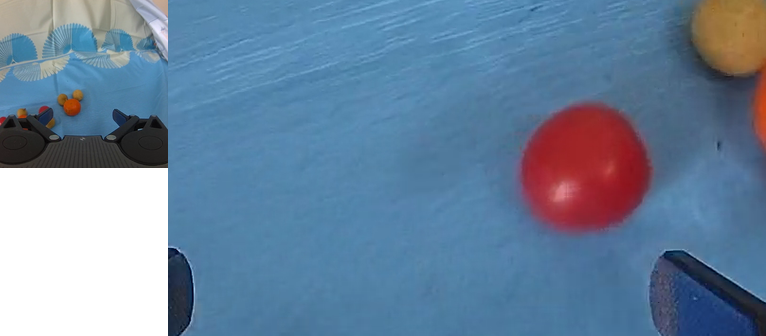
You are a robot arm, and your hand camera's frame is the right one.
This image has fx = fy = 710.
The red tomato at (x=584, y=167) width? I need it in cm.

Best guess: 3.0cm.

Quick check: how far is the red tomato at (x=584, y=167) from the sky-blue sheet at (x=257, y=23)? I need it in cm.

I'd say 10.6cm.

